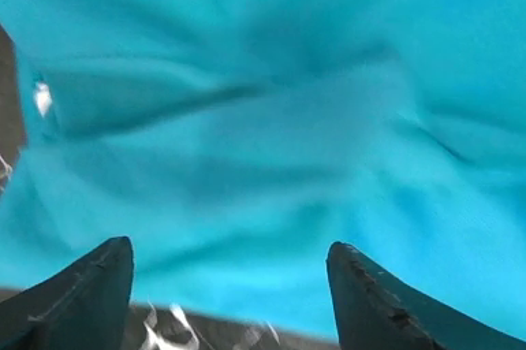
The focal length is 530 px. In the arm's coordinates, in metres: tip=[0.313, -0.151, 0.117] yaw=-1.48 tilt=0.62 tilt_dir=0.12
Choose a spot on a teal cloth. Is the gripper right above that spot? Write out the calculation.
Teal cloth: pixel (294, 55)
Where the gripper would land: (235, 199)
Gap right in the picture: about 0.021 m
Gap up in the picture: about 0.055 m
Picture right, in the arm's axes = (cos(yaw), sin(yaw)) = (cos(-1.48), sin(-1.48)) = (0.091, -0.996)
Picture up, in the arm's axes = (-sin(yaw), cos(yaw)) = (0.996, 0.091)
Move = gap right * picture right + gap up * picture up = 0.021 * (0.091, -0.996) + 0.055 * (0.996, 0.091) = (0.057, -0.016) m
Goal = tip + move = (0.313, -0.151) + (0.057, -0.016) = (0.370, -0.167) m
Length of the move = sqrt(0.057^2 + (-0.016)^2) = 0.059 m
Lined up (within 0.02 m)? 0.059 >= 0.02, so no
